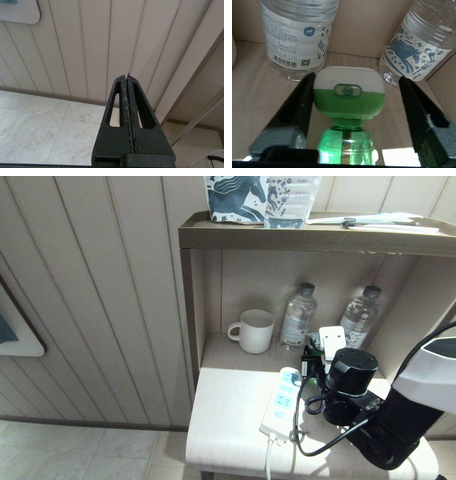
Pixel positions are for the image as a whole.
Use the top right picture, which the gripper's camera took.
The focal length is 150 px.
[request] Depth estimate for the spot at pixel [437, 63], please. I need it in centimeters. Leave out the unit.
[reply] 18.4
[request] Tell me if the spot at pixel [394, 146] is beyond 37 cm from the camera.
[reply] No.
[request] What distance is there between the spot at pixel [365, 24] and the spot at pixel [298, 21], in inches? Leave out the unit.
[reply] 4.7
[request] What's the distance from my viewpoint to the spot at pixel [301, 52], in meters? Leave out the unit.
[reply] 0.150
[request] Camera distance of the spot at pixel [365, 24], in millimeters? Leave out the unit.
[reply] 217
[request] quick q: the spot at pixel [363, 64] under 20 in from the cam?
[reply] Yes.
